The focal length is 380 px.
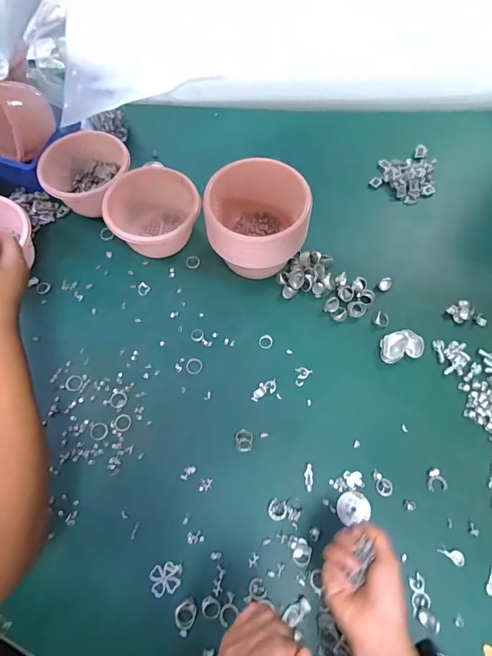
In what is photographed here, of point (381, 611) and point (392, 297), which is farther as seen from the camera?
point (392, 297)

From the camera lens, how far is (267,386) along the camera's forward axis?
567 millimetres

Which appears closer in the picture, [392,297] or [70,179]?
[392,297]

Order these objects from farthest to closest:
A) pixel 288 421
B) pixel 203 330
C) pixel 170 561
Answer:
pixel 203 330 → pixel 288 421 → pixel 170 561

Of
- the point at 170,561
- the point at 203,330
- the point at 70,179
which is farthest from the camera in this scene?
the point at 70,179

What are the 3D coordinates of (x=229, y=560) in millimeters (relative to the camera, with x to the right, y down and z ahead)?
(-20, 287, 474)

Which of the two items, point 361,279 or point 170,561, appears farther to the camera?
point 361,279

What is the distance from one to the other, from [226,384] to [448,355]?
336mm

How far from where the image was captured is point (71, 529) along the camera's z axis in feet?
1.619

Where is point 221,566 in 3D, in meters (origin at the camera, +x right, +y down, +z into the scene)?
(-0.029, 0.292, 0.472)

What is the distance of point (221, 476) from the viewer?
1.701 feet

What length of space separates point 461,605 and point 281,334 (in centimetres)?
40.4

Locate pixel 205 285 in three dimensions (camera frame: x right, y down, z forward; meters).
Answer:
(-0.067, -0.071, 0.645)

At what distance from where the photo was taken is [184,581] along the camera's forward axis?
0.468 metres

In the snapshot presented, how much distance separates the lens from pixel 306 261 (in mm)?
631

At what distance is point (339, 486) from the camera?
20.05 inches

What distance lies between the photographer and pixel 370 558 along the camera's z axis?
0.381 m

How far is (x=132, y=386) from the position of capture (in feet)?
1.879

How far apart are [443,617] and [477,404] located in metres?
0.268

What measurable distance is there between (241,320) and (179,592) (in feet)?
1.217

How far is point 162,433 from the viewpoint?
54.4 centimetres

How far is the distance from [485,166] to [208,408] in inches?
27.12

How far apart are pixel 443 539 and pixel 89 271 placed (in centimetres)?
65.6
